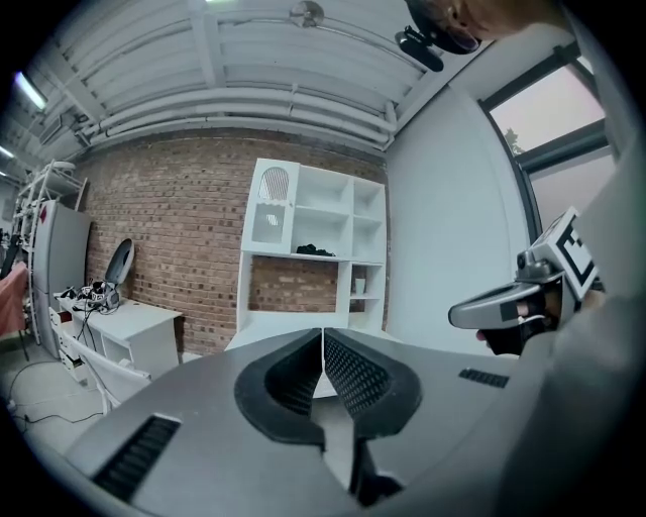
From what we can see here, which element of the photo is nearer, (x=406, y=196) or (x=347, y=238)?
(x=347, y=238)

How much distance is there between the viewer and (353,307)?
1306 millimetres

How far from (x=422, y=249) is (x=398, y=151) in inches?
46.44

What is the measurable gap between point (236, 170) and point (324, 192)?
827 mm

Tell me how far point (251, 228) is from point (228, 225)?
0.429m

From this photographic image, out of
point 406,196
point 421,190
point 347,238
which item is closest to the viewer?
point 347,238

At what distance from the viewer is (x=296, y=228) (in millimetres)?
1192

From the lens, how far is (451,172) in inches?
35.61

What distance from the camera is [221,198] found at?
3.661 feet

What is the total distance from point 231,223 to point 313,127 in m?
1.197

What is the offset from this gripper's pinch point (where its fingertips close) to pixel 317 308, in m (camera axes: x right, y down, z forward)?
(-0.047, 0.393, 1.155)

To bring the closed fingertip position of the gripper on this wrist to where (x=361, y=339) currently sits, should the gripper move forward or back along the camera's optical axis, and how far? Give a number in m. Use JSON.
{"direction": "back", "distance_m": 0.022}

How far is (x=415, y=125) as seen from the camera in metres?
1.180

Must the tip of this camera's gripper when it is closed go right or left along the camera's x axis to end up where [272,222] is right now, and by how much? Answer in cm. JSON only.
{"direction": "left", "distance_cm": 31.8}

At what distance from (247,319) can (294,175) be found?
1.087 m

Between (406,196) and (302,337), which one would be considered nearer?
(302,337)

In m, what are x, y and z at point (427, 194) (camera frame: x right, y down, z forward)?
(0.932, -0.549, 1.139)

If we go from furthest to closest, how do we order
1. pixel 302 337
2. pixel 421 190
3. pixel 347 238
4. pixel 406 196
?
pixel 406 196 → pixel 421 190 → pixel 347 238 → pixel 302 337

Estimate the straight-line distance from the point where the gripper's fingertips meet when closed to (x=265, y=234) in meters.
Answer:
0.880

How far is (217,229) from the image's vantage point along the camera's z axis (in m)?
1.094

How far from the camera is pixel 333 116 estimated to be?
1138 mm

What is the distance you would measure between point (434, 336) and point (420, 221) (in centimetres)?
98.2

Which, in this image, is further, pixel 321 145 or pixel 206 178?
pixel 321 145

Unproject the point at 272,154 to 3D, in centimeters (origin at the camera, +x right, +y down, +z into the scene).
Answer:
(-47.6, -97.0, 126.3)

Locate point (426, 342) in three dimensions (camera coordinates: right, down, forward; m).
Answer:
(0.860, 0.714, 1.015)

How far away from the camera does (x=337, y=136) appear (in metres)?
1.421

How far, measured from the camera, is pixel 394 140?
4.910 ft
